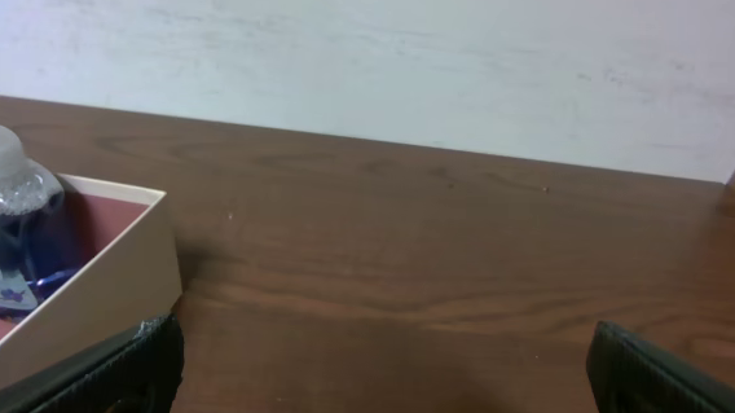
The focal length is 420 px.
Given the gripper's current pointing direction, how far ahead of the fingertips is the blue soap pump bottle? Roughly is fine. 5 in or so.
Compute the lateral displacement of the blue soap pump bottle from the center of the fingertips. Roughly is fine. Around 8 in left.
